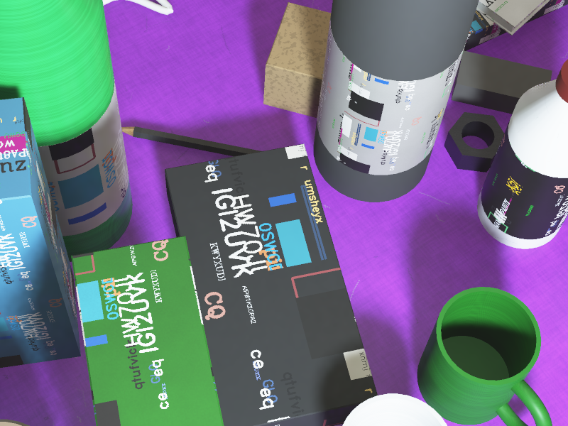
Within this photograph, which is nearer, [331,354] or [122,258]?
[122,258]

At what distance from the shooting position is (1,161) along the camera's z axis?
22.58 inches

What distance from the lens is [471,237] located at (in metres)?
0.82

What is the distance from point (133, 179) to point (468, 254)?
0.826ft

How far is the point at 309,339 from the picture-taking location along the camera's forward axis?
0.73m

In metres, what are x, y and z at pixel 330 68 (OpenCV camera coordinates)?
(0.030, -0.095, 0.732)

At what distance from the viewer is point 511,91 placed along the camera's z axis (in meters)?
0.86

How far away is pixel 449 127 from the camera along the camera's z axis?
86.4cm

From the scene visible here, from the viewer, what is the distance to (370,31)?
0.66 metres

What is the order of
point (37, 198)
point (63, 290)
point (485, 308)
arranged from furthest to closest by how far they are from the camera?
point (485, 308) → point (63, 290) → point (37, 198)

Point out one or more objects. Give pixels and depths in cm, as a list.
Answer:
- block (495, 82): 85.9 cm

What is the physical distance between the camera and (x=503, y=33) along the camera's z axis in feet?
2.98

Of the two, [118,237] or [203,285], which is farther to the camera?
[118,237]

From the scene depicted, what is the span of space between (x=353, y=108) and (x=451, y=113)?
0.525 feet

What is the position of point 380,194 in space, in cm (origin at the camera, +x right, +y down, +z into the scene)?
(7.0, -1.3, 81.9)

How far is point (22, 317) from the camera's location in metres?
0.69

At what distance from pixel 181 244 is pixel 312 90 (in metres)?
0.30

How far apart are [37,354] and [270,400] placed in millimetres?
161
